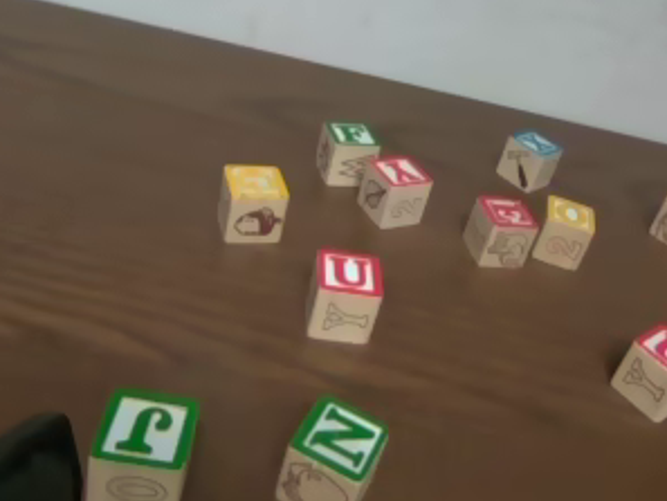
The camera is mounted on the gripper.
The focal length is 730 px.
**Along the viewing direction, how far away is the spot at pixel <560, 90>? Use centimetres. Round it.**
61 cm

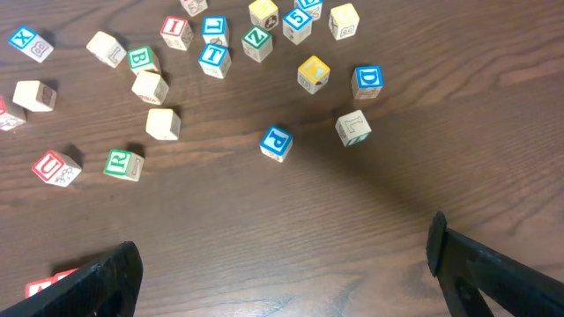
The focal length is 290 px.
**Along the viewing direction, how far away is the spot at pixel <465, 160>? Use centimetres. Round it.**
35 cm

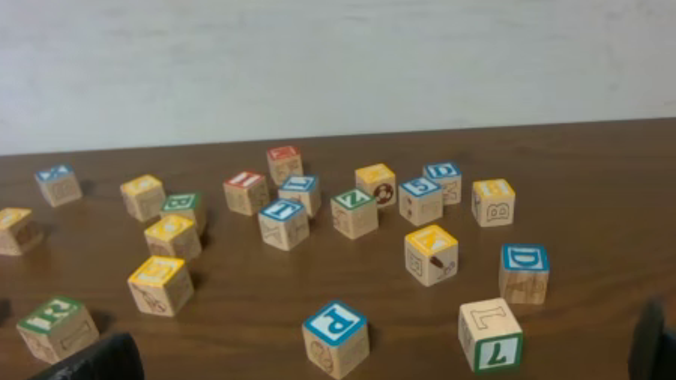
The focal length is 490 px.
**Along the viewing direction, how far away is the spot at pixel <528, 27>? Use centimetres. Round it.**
55 cm

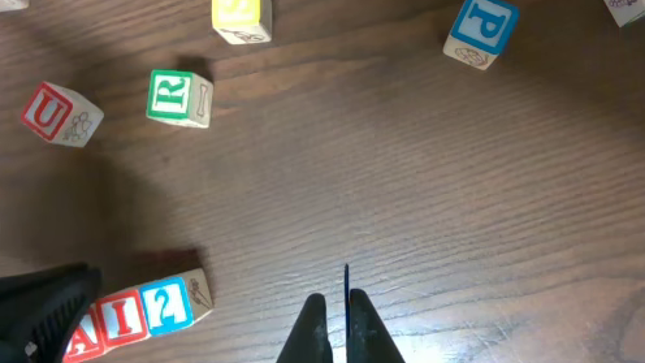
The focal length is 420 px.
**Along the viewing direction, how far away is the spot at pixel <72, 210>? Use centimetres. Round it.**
30 cm

